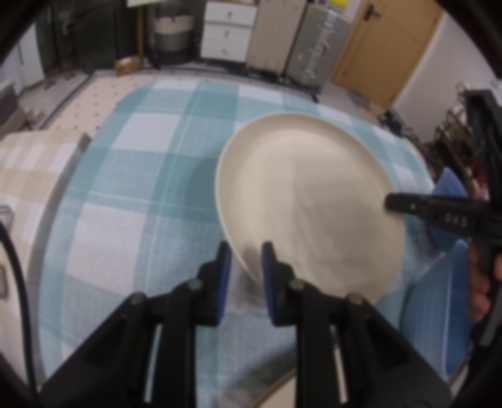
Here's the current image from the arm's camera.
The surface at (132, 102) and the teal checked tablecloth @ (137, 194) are 20.5 cm apart.
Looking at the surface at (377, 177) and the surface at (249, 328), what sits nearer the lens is the surface at (249, 328).
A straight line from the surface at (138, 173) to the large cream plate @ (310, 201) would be 20.1 cm long.
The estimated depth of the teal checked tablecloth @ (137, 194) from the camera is 19.4 cm.
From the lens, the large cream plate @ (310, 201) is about 19.2 cm away.
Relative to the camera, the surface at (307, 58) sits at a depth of 131.3 cm.
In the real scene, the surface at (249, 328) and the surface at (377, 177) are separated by 23.2 cm, point to point.
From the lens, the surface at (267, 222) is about 17.1 cm away.
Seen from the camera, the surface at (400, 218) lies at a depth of 16.9 cm.
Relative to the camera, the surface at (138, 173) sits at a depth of 20.7 cm.
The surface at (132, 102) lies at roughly 27.5 cm from the camera.
